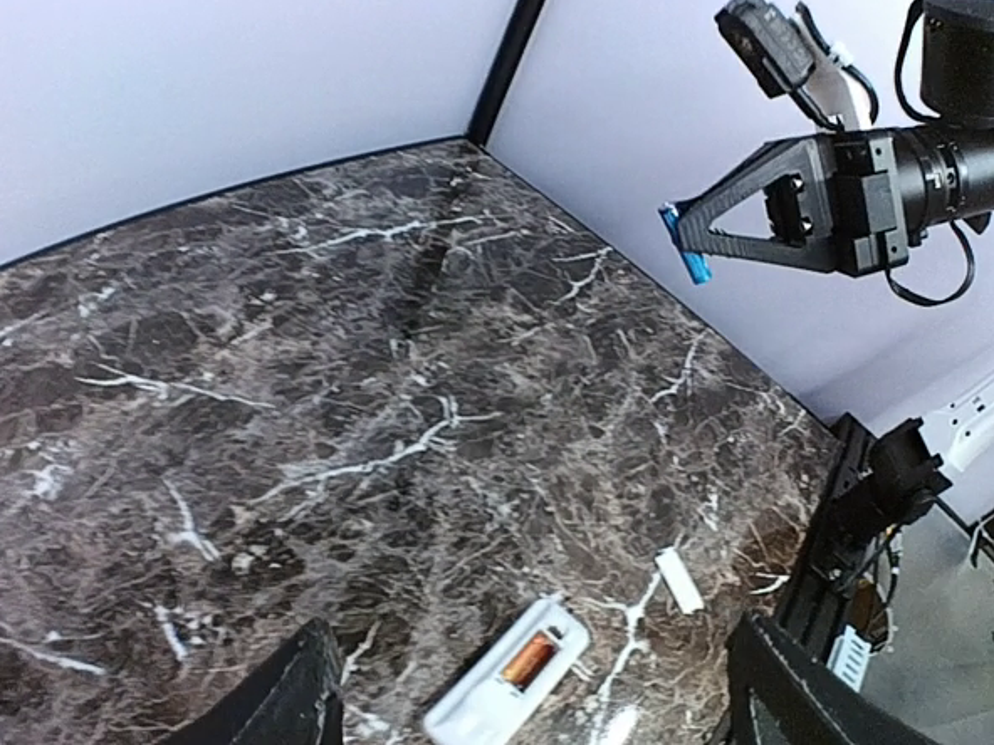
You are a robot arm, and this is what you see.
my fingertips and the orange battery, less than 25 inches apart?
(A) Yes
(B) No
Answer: A
